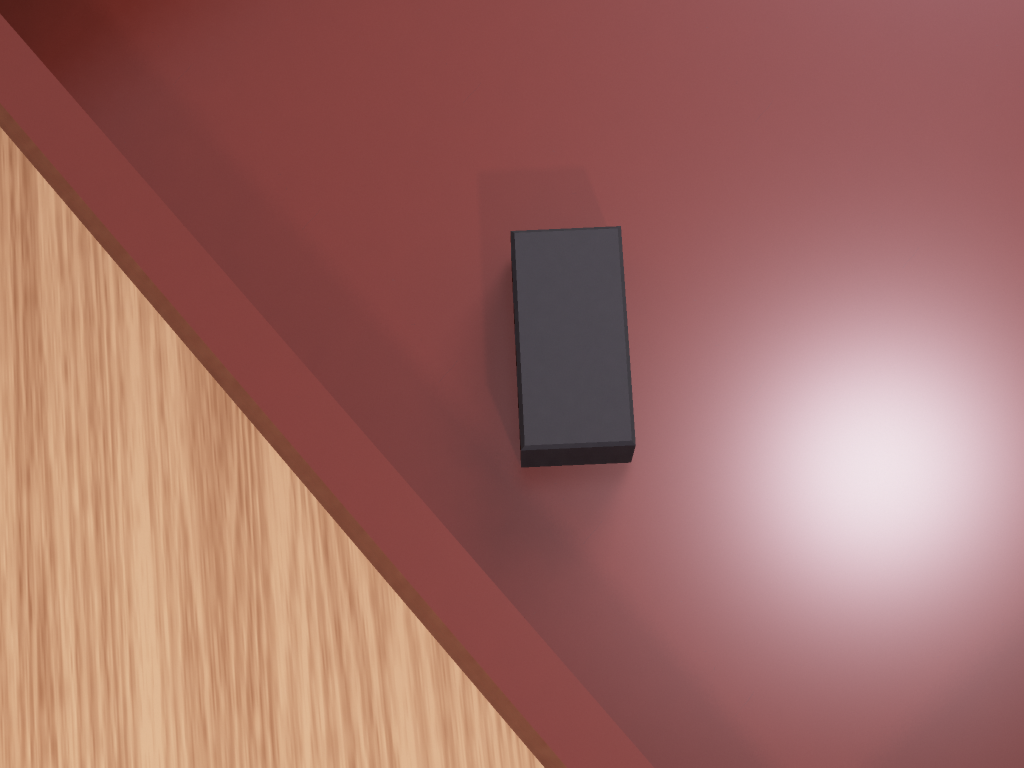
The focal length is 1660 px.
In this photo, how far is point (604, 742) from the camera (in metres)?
0.325

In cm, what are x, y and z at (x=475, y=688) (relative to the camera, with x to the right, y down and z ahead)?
(-0.9, 7.4, 40.2)

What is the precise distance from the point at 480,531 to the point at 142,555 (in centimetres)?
8.4

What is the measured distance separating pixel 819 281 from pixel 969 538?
75 mm

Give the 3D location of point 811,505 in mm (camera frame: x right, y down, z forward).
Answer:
(74, 30, 411)

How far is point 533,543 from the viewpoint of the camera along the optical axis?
1.342 ft

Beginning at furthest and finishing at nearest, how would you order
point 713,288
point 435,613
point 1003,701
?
point 713,288 > point 1003,701 > point 435,613

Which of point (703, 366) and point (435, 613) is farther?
point (703, 366)

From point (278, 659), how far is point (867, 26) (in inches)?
9.00

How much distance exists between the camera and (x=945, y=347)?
422 millimetres

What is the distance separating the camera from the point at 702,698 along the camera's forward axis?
0.398m

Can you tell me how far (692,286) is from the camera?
427 millimetres

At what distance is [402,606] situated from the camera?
408mm

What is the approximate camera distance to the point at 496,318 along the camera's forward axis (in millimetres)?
425

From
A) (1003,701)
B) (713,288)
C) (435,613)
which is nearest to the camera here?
(435,613)

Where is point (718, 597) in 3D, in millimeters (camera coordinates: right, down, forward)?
(51, 52, 405)

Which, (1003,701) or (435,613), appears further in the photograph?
(1003,701)

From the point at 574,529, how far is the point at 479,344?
0.054 metres

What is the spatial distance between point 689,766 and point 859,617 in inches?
2.18

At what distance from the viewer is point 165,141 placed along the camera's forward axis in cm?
44.0

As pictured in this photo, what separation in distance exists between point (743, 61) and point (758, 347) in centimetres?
8.1

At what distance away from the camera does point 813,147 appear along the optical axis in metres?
0.438
